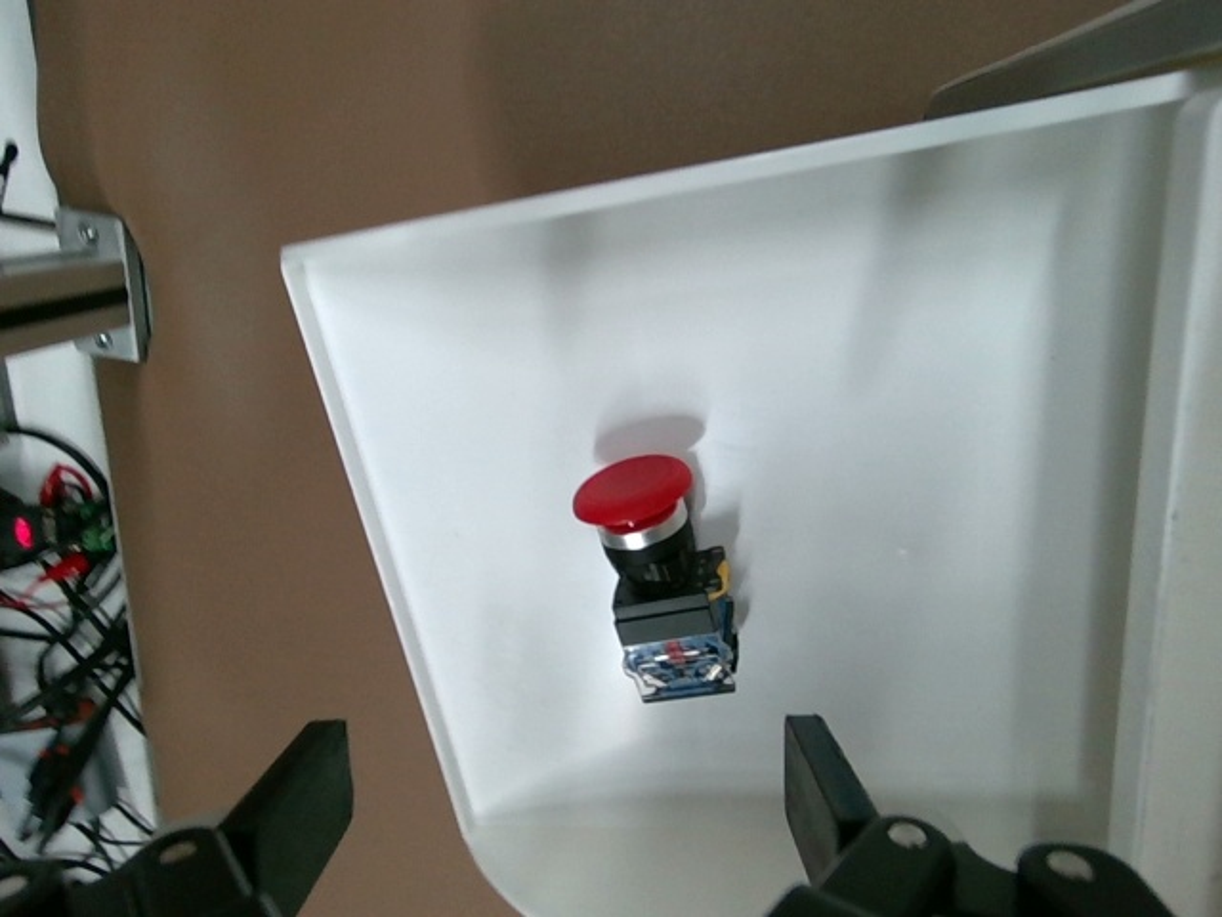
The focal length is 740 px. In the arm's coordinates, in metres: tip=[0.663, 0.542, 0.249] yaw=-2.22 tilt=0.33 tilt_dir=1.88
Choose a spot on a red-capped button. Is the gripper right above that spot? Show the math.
Red-capped button: pixel (638, 491)
Spot straight below the gripper: (622, 566)
Offset right in the image ≈ 0.004 m
Offset up in the image ≈ 0.024 m
Image right, in the arm's axes = (cos(yaw), sin(yaw)) = (cos(-2.22), sin(-2.22)) = (-0.605, -0.797)
Image up, in the arm's axes = (-sin(yaw), cos(yaw)) = (0.797, -0.605)
Move = offset right × image right + offset up × image up = 0.004 × (-0.605, -0.797) + 0.024 × (0.797, -0.605) = (0.017, -0.018) m
New position = tip + move = (0.663, 0.542) + (0.017, -0.018) = (0.680, 0.524) m
Length of the move = √(0.017² + (-0.018)²) = 0.025 m
Lined up (within 0.02 m)? 0.025 ≥ 0.02, so no
